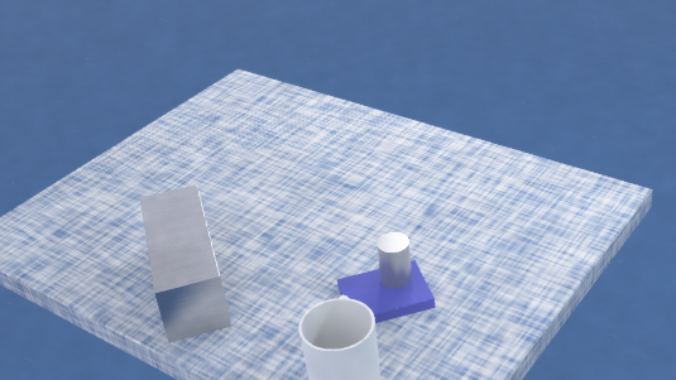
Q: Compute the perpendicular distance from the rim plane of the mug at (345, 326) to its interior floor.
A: 8 centimetres
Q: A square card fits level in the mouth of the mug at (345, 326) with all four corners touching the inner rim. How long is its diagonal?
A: 7 centimetres
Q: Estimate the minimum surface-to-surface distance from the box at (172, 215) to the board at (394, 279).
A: 12 centimetres
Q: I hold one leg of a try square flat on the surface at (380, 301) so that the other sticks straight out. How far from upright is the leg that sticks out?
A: 0 deg
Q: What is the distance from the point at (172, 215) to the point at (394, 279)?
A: 27 centimetres
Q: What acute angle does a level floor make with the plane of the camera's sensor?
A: 55 deg
